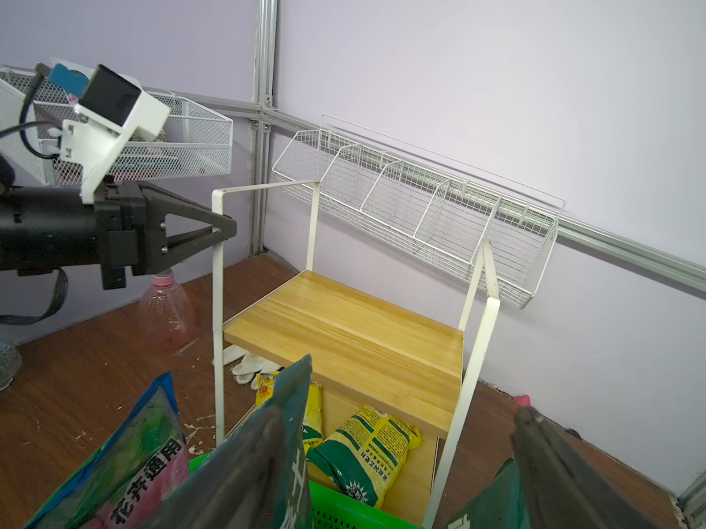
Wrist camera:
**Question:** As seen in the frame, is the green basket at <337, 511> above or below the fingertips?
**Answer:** In the frame, the green basket at <337, 511> is below the fingertips.

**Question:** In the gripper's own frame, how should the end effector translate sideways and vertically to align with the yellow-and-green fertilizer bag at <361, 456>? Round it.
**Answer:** Go 0.05 m left and 0.32 m down.

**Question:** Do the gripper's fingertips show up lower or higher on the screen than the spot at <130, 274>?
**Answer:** The gripper's fingertips are lower in the 2D image.

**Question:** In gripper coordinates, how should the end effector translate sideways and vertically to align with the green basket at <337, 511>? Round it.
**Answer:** Go 0.06 m left and 0.28 m down.

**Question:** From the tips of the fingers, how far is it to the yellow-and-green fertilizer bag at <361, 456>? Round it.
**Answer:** 0.37 m, roughly.

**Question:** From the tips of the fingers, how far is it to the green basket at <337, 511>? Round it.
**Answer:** 0.31 m, roughly.

